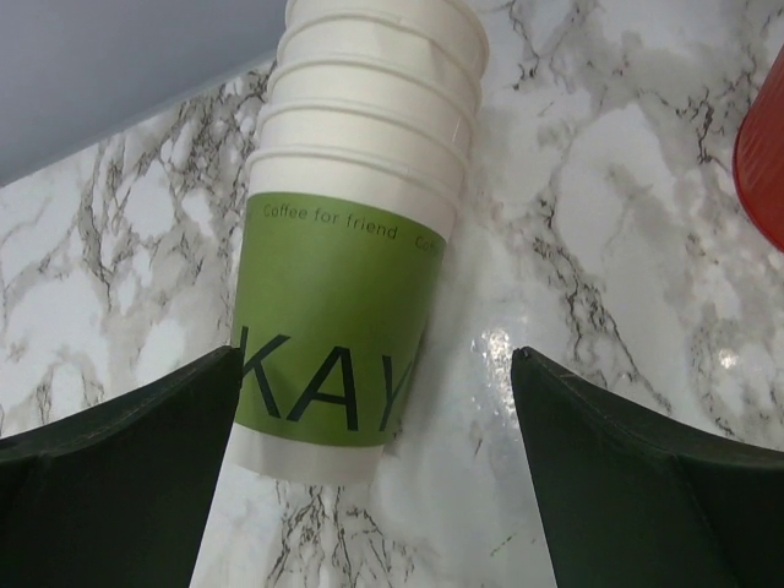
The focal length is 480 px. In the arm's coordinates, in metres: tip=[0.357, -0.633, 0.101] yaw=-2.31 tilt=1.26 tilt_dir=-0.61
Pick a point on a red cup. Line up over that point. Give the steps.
Red cup: at (757, 159)
Going straight down, the gripper lands at: (439, 394)
Error right in the picture ≈ 0.130 m
Error up in the picture ≈ 0.074 m
Picture right, in the arm's axes = (cos(yaw), sin(yaw)) = (cos(-2.31), sin(-2.31)) = (-0.674, -0.739)
Picture up, in the arm's axes = (-sin(yaw), cos(yaw)) = (0.739, -0.674)
Move = error right * picture right + error up * picture up = 0.130 * (-0.674, -0.739) + 0.074 * (0.739, -0.674) = (-0.033, -0.146) m
Target = tip + move = (0.357, -0.633) + (-0.033, -0.146) = (0.324, -0.779) m
Distance to move = sqrt((-0.033)^2 + (-0.146)^2) = 0.150 m
Lined up before moving (within 0.02 m)? 0.150 >= 0.02, so no
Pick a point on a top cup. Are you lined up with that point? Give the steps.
Top cup: at (447, 21)
Going straight down, the gripper lands at: (439, 394)
Error right in the picture ≈ 0.032 m
Error up in the picture ≈ 0.120 m
Picture right, in the arm's axes = (cos(yaw), sin(yaw)) = (cos(-2.31), sin(-2.31)) = (-0.674, -0.739)
Picture up, in the arm's axes = (-sin(yaw), cos(yaw)) = (0.739, -0.674)
Move = error right * picture right + error up * picture up = 0.032 * (-0.674, -0.739) + 0.120 * (0.739, -0.674) = (0.067, -0.105) m
Target = tip + move = (0.357, -0.633) + (0.067, -0.105) = (0.424, -0.738) m
Distance to move = sqrt(0.067^2 + (-0.105)^2) = 0.125 m
Lined up (within 0.02 m)? 0.125 >= 0.02, so no
